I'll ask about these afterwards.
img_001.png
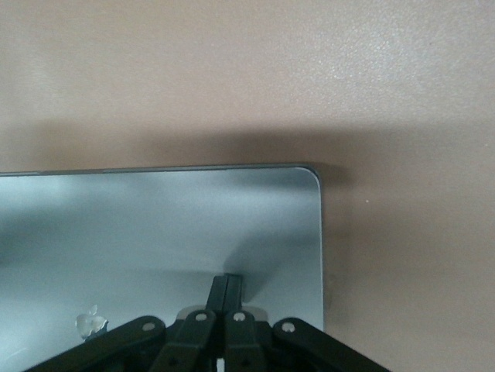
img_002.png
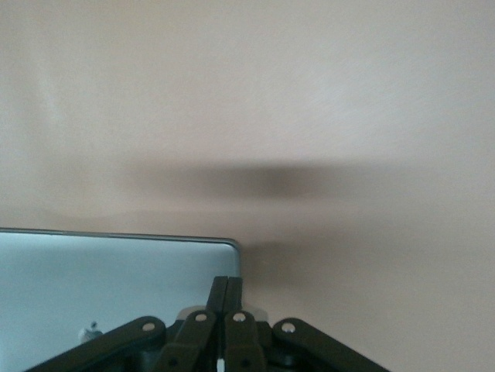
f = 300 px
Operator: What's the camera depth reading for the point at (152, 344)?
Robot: About 10 cm.
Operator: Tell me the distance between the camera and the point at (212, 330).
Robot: The point at (212, 330) sits about 11 cm away.
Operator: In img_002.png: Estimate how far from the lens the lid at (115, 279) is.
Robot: About 28 cm.
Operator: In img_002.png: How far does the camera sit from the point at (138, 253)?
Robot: I'd estimate 27 cm.
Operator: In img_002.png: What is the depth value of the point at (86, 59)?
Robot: Around 27 cm.
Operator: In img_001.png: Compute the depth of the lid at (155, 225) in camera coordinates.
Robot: Around 17 cm.
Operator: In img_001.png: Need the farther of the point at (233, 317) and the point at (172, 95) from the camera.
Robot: That would be the point at (172, 95).
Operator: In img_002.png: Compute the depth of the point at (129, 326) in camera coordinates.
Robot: 11 cm.
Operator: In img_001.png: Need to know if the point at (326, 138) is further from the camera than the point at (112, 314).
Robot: No
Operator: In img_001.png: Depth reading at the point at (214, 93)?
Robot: It's roughly 15 cm from the lens.
